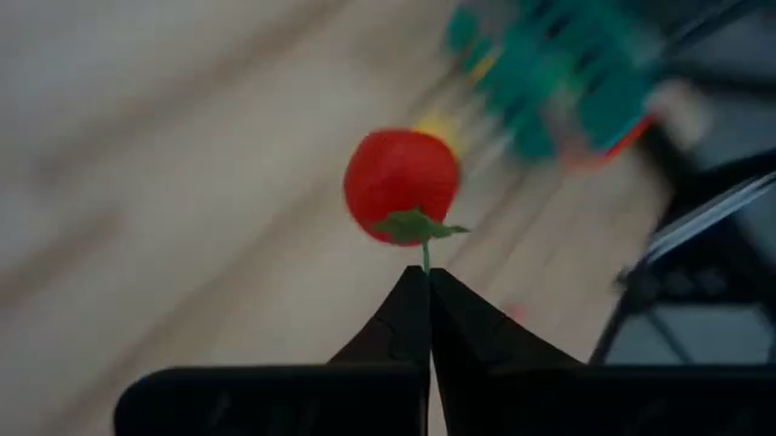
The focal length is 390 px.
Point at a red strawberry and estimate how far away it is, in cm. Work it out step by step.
Location: (403, 175)
Endpoints: (378, 239), (420, 133)
Size in pixels = √((420 - 378)² + (239 - 133)²) = 114 px
Actual size ≈ 3.7 cm
Depth = focal length × actual size / size in pixels = 390 × 3.7 / 114 = 12.7 cm
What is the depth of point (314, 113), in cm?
35.2
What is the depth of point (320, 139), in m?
0.349
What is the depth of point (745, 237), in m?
0.596
